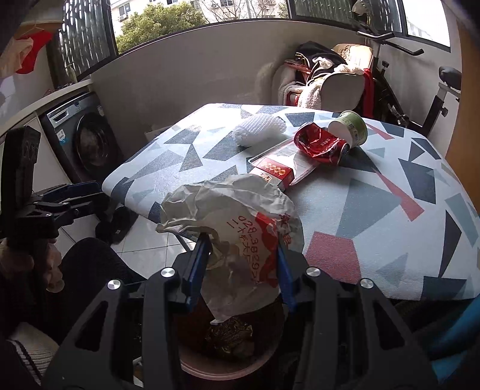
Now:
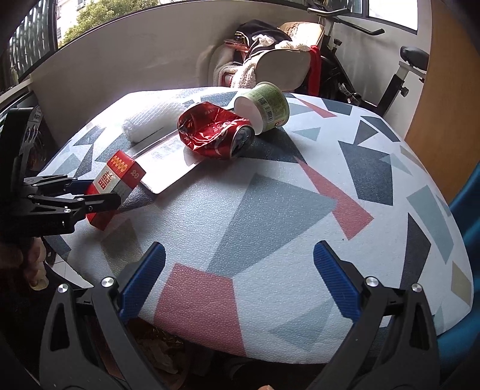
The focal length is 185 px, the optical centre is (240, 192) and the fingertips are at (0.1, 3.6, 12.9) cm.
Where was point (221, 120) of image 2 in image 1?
[324, 137]
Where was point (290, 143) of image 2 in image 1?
[367, 158]
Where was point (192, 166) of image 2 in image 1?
[312, 168]
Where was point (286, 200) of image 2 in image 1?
[373, 195]
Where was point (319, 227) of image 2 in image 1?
[393, 213]
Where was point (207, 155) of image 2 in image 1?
[321, 162]
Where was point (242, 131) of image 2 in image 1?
[345, 147]
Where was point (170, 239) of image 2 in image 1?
[306, 217]
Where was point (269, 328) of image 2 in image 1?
[375, 270]
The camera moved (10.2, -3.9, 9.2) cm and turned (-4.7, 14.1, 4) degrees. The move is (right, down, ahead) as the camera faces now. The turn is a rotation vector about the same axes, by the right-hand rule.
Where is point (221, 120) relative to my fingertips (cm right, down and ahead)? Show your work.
In image 1: (324, 137)
Lens distortion: too large to triangulate
Depth ≈ 25.8 cm
Right of the camera ≈ -2.7 cm
Down from the camera ≈ -10.7 cm
From the fingertips = (right, down, depth) - fingertips = (-2.7, -10.7, 25.8) - (0.1, 3.6, 12.9) = (-2.8, -14.3, 12.9) cm
If I closed now, would that point be between the fingertips? no
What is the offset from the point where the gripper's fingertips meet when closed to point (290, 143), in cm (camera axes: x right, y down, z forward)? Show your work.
In image 1: (367, 158)
Lens distortion: too large to triangulate
Depth ≈ 28.4 cm
Right of the camera ≈ 8.1 cm
Down from the camera ≈ -7.9 cm
From the fingertips = (right, down, depth) - fingertips = (8.1, -7.9, 28.4) - (0.1, 3.6, 12.9) = (8.0, -11.5, 15.5) cm
If I closed now, would that point be between the fingertips? no
